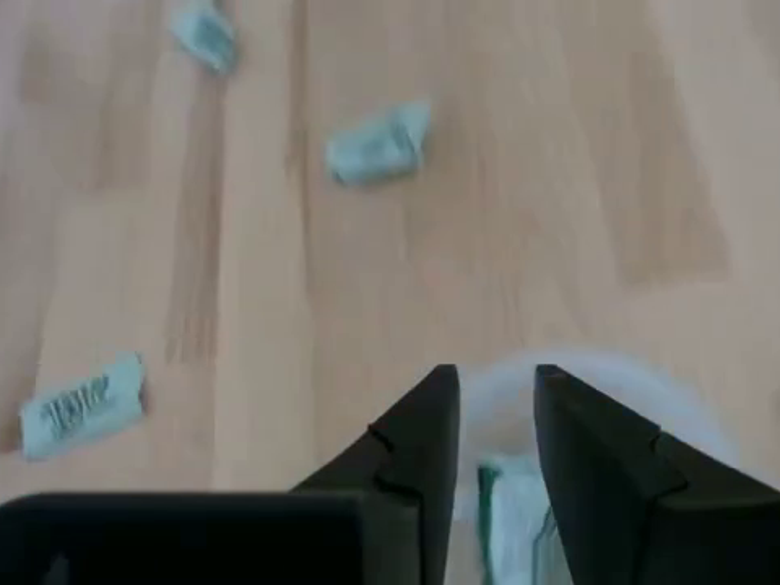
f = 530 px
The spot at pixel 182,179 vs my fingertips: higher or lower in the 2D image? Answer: In the 2D image, the spot at pixel 182,179 appears higher than the fingertips.
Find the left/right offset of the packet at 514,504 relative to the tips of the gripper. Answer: My estimate is 0.6in to the right.
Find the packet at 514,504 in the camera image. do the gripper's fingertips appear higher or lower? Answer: In the camera image, the gripper's fingertips appear higher than the packet at 514,504.
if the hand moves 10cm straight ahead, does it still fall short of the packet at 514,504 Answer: No
